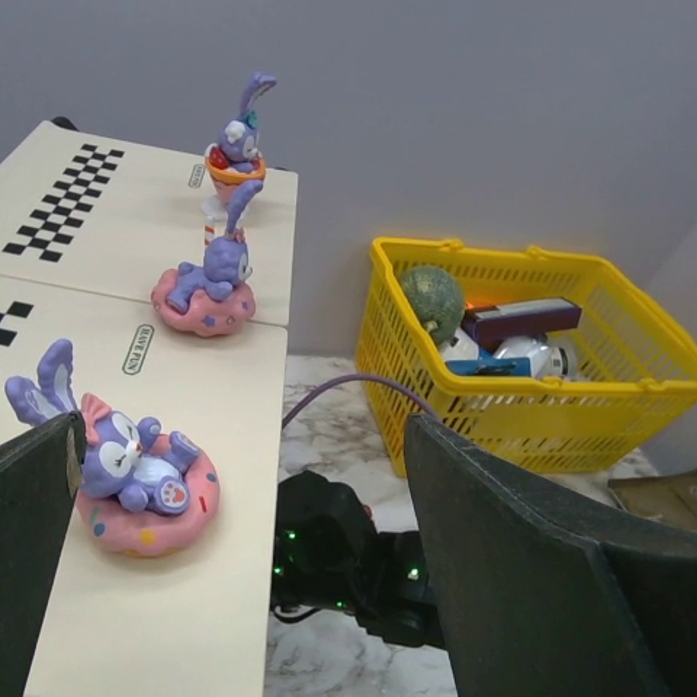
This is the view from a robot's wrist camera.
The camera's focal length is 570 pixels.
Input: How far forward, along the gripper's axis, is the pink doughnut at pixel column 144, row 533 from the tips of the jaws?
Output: Estimated 12 mm.
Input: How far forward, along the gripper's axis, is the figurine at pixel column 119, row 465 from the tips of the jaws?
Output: Estimated 32 mm.
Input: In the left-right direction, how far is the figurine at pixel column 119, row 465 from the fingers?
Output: For the figurine at pixel column 119, row 465: 53 mm left.
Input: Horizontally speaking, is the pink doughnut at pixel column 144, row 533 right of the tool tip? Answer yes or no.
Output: No.
